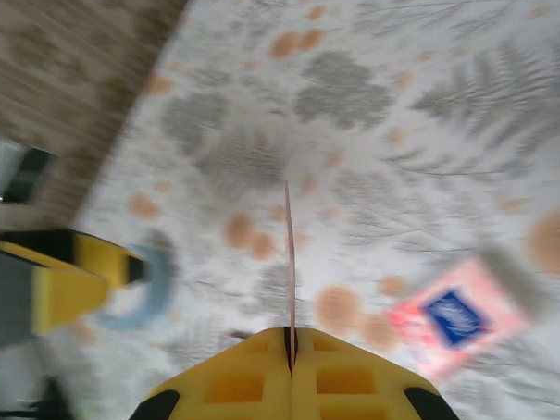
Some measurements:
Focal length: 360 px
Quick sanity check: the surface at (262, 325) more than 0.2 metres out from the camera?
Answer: yes
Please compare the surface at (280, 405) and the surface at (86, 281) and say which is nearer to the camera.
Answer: the surface at (280, 405)
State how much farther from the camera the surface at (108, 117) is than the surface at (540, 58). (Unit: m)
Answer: 0.401 metres
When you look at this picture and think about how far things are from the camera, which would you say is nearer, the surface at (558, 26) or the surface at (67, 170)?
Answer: the surface at (558, 26)
